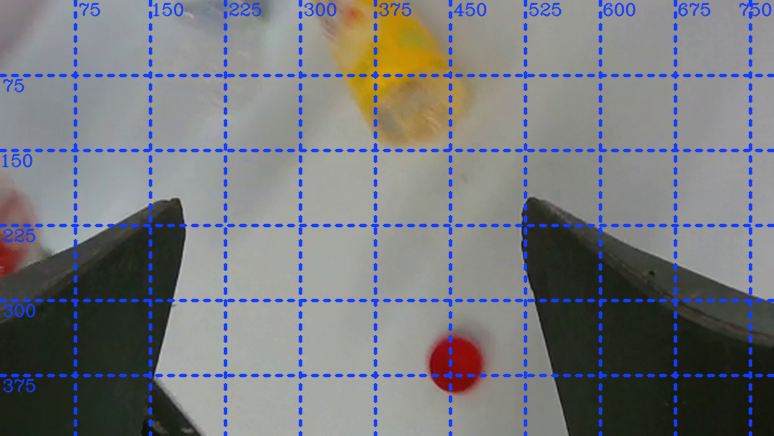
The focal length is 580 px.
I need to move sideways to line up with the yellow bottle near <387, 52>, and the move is 2.1 cm right.
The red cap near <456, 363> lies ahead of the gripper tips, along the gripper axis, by 3.4 cm.
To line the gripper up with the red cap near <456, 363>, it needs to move 6.1 cm right.
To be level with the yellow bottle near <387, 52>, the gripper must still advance 19.7 cm.
